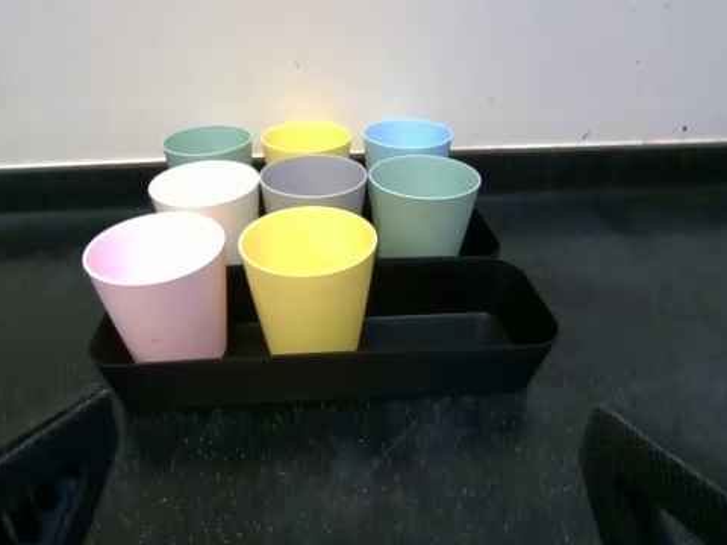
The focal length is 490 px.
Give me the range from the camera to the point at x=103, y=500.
9.0 in
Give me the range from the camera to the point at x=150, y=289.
9.1 in
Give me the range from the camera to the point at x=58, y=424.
2.9 in
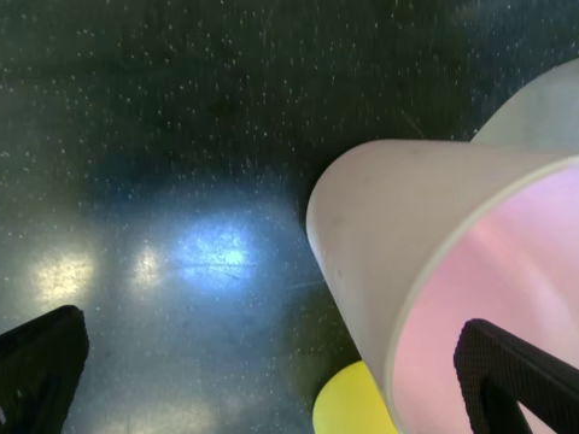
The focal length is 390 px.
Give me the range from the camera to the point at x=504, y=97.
7.0 in
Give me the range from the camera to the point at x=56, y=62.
4.6 in
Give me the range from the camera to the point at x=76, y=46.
4.6 in
